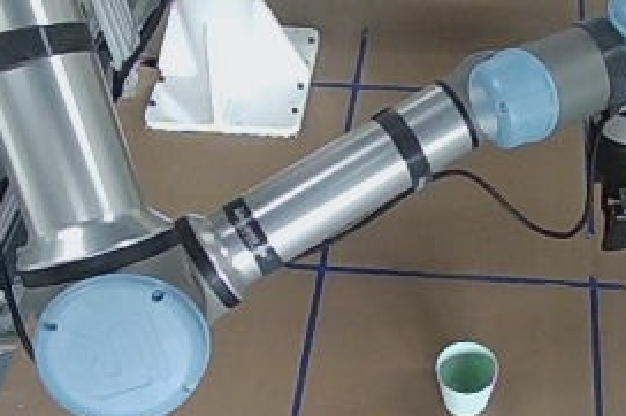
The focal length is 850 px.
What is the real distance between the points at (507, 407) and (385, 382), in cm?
16.6
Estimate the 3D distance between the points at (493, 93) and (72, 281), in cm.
34.5
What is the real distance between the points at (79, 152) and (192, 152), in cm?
82.1
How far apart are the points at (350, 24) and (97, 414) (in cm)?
113.9
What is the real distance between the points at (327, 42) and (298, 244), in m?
0.87
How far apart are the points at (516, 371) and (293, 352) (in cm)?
30.6
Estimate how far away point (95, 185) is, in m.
0.60
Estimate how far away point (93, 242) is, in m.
0.59
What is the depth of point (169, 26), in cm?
140.1
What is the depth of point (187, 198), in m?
1.33
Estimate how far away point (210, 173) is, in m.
1.36
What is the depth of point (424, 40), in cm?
155.8
